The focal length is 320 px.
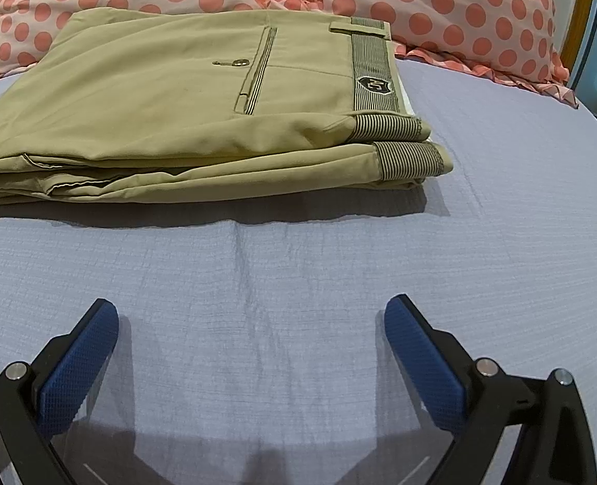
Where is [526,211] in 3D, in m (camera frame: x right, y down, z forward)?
(0.147, -0.015, 0.166)

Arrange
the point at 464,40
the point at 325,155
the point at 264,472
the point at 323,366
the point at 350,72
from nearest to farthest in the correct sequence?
the point at 264,472 < the point at 323,366 < the point at 325,155 < the point at 350,72 < the point at 464,40

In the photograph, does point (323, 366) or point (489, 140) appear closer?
point (323, 366)

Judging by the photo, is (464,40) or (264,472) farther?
(464,40)

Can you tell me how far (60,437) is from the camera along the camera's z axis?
7.4cm

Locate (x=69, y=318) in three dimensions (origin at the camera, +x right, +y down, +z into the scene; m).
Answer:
(-0.089, 0.033, 0.102)

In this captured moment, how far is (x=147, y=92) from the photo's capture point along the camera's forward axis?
0.505ft

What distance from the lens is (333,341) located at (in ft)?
0.370

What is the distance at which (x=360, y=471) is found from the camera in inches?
3.36

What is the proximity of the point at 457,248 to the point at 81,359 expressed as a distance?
0.520 ft

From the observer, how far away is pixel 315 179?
0.421ft

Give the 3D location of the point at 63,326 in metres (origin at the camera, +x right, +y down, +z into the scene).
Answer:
(-0.091, 0.037, 0.099)

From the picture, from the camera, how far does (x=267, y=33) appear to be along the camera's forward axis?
215 millimetres

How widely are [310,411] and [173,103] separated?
0.159 metres

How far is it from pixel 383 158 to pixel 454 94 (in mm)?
187

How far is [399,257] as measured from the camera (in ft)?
0.449

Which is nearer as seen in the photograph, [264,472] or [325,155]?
[264,472]

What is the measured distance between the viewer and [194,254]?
0.418ft

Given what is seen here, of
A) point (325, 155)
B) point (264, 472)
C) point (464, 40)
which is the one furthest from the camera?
point (464, 40)

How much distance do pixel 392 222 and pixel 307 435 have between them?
100mm

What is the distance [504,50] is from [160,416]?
45.3 centimetres

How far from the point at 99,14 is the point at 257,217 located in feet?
0.969

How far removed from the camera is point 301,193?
15.3cm
